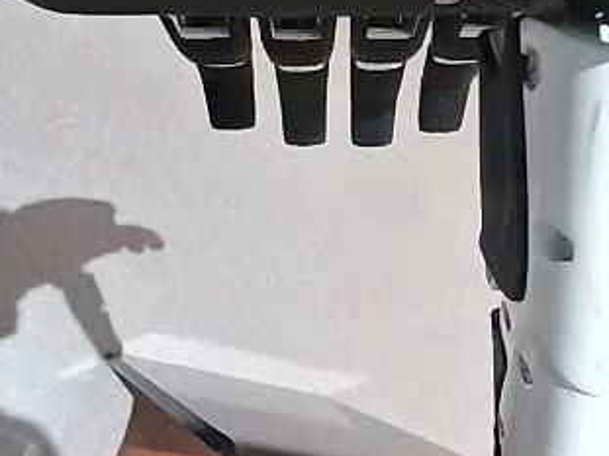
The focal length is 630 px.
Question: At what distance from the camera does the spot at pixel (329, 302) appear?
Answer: 31.2 inches

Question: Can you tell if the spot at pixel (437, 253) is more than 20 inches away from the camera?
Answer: Yes

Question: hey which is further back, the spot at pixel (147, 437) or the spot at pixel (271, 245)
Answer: The spot at pixel (271, 245)

